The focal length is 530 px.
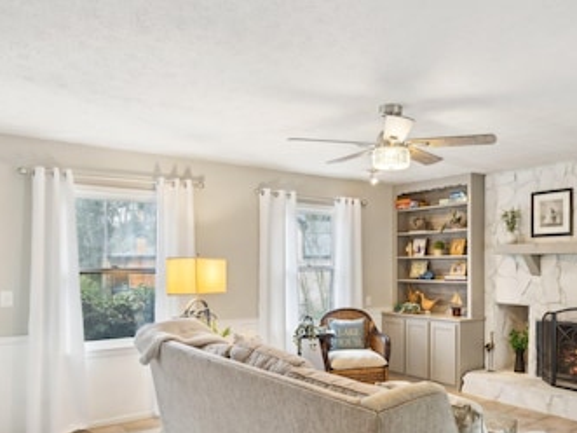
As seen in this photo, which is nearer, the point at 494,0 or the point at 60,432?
the point at 494,0

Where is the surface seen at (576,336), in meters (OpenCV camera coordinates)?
(2.83, 1.16, 4.67)

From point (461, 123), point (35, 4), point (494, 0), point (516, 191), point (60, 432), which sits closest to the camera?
point (494, 0)

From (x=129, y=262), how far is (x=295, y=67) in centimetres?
300

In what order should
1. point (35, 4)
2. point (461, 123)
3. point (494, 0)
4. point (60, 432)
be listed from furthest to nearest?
point (60, 432)
point (461, 123)
point (35, 4)
point (494, 0)

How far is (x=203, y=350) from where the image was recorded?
9.74 ft

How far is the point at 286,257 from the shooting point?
5850 mm

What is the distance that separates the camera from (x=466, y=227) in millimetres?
5930

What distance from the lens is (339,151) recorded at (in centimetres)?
491

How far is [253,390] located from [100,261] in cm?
322

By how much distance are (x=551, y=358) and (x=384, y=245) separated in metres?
2.59

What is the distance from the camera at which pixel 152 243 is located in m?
5.34

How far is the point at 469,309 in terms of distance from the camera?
224 inches

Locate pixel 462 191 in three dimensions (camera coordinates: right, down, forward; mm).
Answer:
(2086, -307, 6058)

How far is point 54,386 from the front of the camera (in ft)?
15.3

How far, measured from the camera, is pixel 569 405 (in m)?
4.33

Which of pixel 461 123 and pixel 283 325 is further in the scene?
pixel 283 325

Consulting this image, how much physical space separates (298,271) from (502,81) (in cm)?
357

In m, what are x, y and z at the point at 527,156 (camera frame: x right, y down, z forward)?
(2.32, -0.59, 4.86)

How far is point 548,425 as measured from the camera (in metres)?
4.18

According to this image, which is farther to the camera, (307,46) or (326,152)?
(326,152)

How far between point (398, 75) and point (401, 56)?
254mm

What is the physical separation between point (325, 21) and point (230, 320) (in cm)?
379
